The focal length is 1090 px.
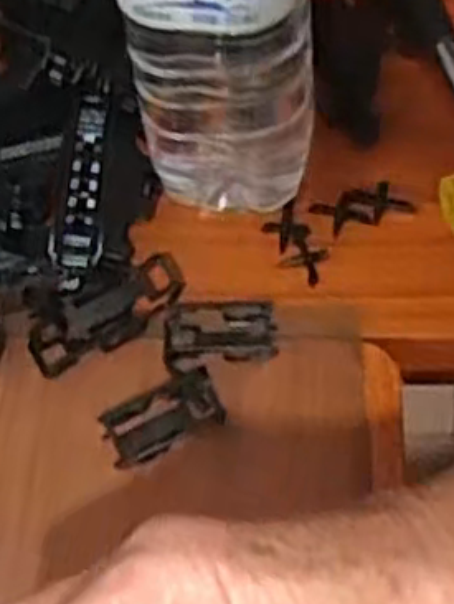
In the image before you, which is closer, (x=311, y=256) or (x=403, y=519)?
(x=403, y=519)

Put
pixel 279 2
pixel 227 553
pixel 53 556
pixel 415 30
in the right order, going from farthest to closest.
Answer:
pixel 415 30
pixel 53 556
pixel 279 2
pixel 227 553

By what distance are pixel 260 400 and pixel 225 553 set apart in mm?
149

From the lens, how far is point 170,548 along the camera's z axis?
23.9 centimetres

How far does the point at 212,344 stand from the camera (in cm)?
39.4

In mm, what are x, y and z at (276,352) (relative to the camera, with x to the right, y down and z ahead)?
(18, 18, 390)

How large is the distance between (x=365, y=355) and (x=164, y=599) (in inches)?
6.89

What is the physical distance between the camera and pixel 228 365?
38.8cm

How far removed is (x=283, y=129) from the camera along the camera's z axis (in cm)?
38.6

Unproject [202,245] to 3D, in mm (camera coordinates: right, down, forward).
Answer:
(-9, -22, 422)

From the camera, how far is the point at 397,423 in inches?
14.77

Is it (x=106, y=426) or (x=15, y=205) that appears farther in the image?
(x=15, y=205)

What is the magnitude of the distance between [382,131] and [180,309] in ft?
0.378

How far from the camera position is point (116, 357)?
391mm

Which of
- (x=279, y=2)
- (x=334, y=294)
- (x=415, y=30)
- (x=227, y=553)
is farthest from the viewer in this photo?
(x=415, y=30)

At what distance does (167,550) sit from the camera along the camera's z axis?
239 millimetres

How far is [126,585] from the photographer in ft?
0.774

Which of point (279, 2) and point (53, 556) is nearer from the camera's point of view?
point (279, 2)

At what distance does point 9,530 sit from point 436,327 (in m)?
0.166

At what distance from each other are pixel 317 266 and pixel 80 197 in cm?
9.5

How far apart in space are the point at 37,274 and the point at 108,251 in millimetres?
28

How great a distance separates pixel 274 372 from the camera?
0.388 metres

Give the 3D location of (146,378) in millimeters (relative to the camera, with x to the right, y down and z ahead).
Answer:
(-28, 27, 388)
